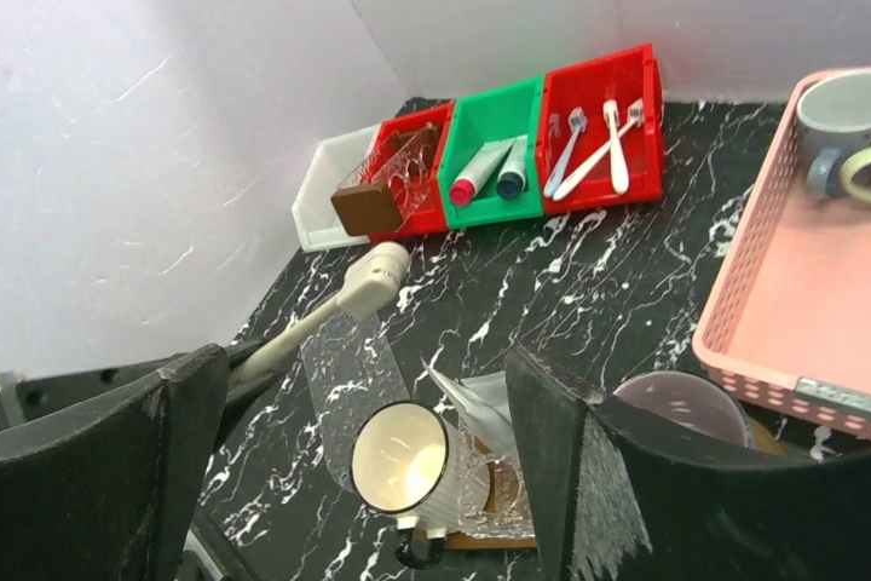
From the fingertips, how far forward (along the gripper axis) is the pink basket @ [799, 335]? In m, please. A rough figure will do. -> 0.16 m.
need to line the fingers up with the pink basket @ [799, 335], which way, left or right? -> Right.
